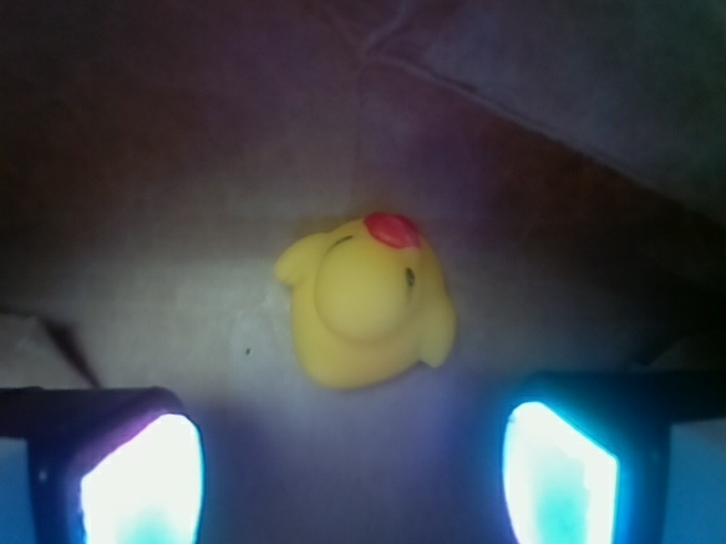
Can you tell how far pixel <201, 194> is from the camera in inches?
Seen from the camera, pixel <201, 194> lies at a depth of 3.4in.
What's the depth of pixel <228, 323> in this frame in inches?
Looking through the camera, pixel <228, 323> is about 3.4in away.
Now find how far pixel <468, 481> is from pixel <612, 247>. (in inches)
The distance separating pixel <612, 247> and pixel <468, 481> is roughly 2.2in.
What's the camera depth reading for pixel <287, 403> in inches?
In this image, the depth of pixel <287, 403> is roughly 3.3in.
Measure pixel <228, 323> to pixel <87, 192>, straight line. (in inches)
Taking depth into account, pixel <228, 323> and pixel <87, 192> are 1.7in apart.
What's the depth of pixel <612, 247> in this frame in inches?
The camera sees pixel <612, 247> at a depth of 3.5in.
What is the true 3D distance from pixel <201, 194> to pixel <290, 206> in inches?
In the real scene, pixel <201, 194> and pixel <290, 206> are separated by 0.8in, point to point.
